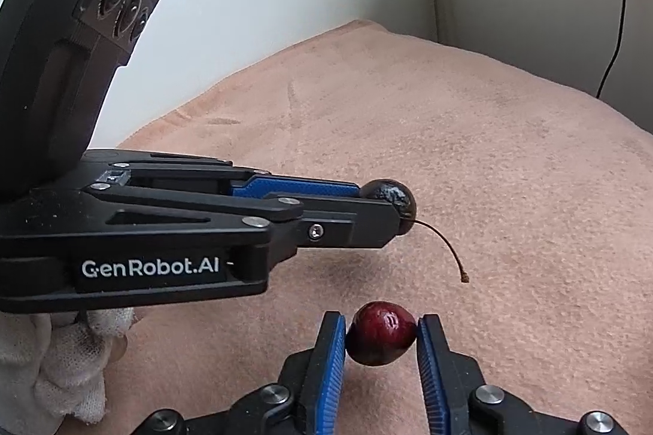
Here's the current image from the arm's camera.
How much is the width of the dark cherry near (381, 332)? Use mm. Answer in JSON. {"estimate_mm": 21}
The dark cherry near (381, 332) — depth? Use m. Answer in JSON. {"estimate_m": 0.116}
